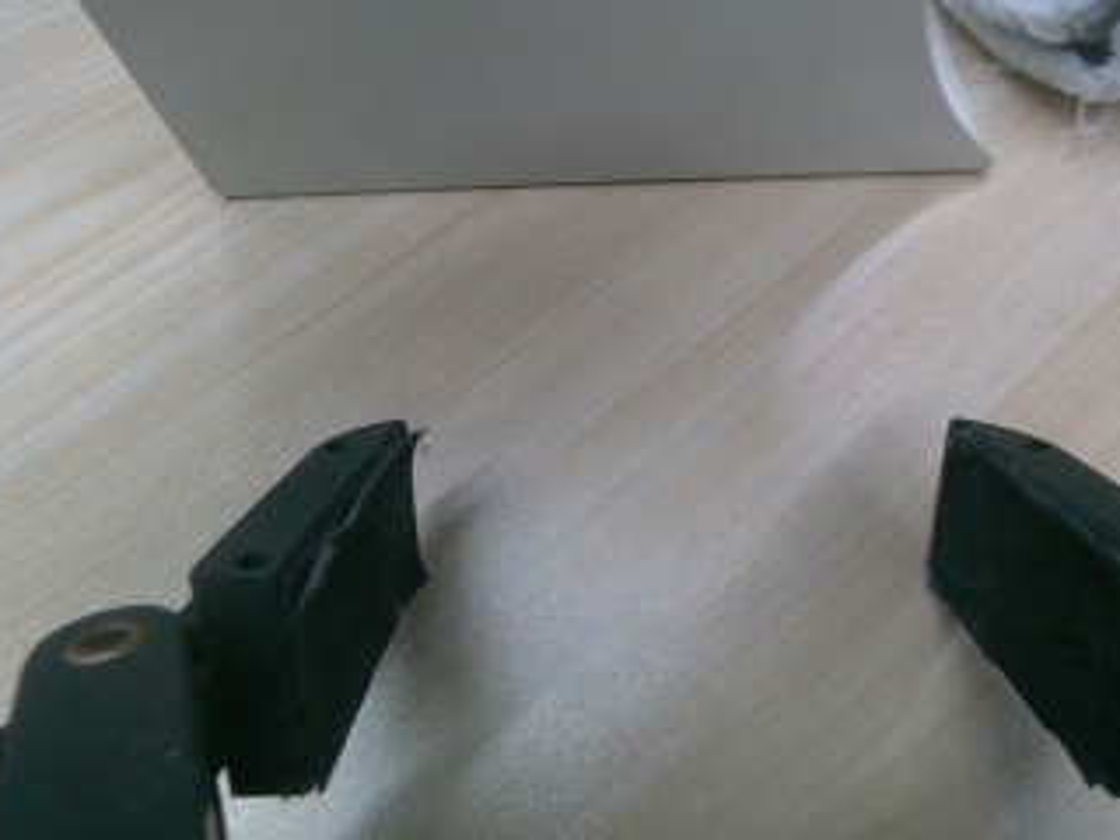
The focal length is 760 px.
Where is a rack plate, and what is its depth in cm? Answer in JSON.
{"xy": [558, 89], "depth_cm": 11.7}
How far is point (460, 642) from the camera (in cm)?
10.4
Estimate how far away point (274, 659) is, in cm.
6.2
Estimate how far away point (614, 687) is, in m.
0.101
